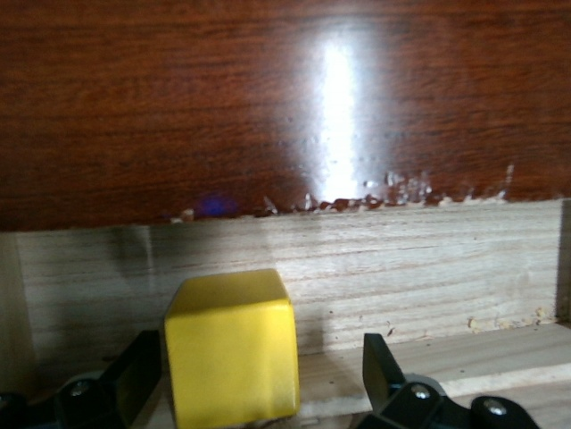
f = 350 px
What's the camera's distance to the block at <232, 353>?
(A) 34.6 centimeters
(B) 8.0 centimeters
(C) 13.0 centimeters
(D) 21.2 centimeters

C

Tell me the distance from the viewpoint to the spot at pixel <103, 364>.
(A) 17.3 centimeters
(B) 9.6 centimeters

A

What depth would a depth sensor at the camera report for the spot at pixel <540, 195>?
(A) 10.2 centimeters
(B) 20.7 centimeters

A

